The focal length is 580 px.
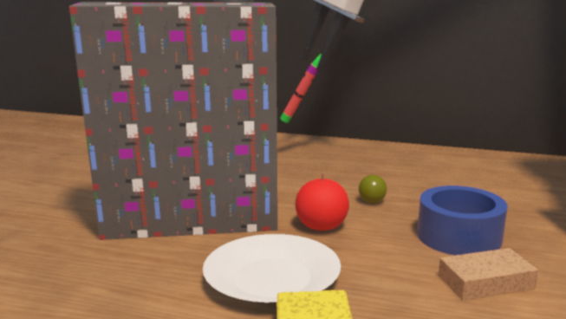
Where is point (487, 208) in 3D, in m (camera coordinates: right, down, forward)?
(0.252, 0.060, 0.703)

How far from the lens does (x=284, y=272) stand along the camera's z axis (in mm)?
617

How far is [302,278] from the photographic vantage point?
60.4cm

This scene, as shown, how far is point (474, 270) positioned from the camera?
57.7cm

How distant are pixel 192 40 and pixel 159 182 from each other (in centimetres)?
17.0

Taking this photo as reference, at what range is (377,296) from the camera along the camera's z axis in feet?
1.891

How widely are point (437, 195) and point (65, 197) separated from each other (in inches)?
20.18

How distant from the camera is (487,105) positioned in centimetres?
108.3

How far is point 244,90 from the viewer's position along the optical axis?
0.663m

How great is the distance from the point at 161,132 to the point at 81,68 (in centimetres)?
10.8

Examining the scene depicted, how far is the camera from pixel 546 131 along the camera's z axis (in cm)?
106.5

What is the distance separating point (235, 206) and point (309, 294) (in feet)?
0.692

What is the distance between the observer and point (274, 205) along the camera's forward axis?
2.334 ft

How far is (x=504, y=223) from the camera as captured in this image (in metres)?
0.662

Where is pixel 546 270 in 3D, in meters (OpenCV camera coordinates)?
(0.289, 0.122, 0.621)

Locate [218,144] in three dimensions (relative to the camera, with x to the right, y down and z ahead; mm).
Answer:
(-74, -17, 680)
